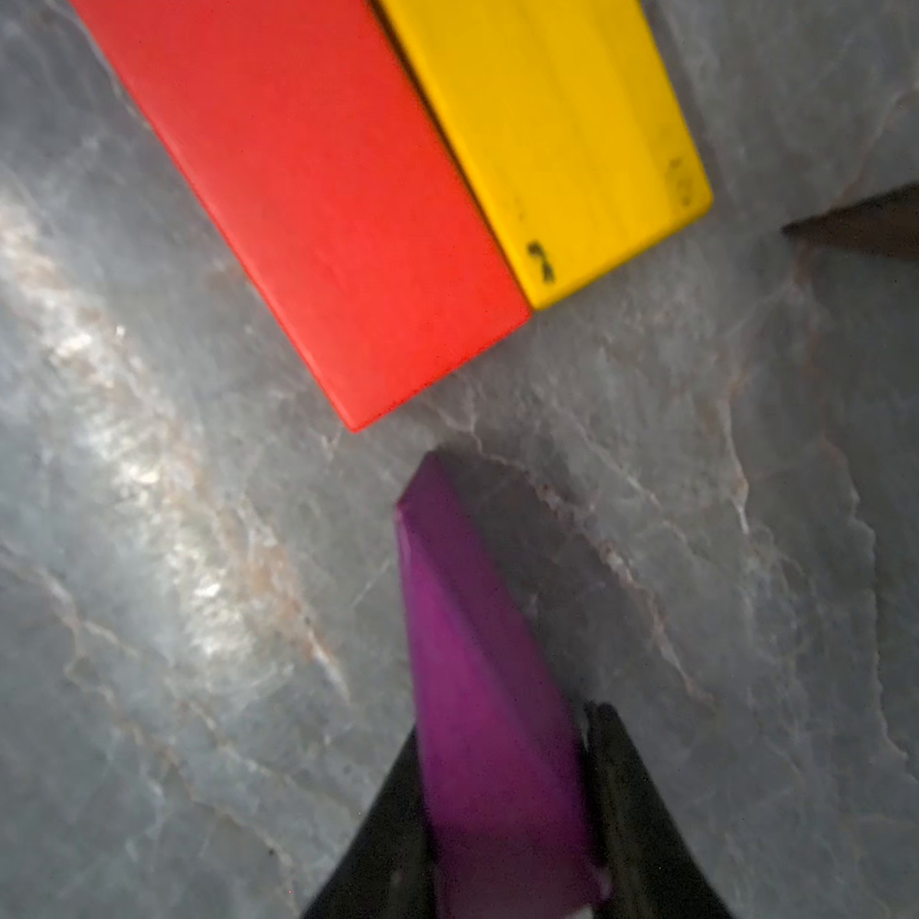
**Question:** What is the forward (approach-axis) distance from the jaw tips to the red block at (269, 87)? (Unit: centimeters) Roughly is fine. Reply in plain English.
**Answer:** 1 centimeter from the fingertips.

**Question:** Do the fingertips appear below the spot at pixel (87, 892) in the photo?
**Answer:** No.

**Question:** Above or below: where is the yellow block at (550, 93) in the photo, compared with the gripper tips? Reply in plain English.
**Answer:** In the photo, the yellow block at (550, 93) is above the gripper tips.

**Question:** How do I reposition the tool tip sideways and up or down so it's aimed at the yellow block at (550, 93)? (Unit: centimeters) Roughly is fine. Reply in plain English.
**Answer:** That's 0 centimeters to the right and 10 centimeters up.

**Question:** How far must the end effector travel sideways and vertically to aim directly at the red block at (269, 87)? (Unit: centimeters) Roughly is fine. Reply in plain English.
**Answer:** Move 3 centimeters to the left and 10 centimeters up to align with the red block at (269, 87).

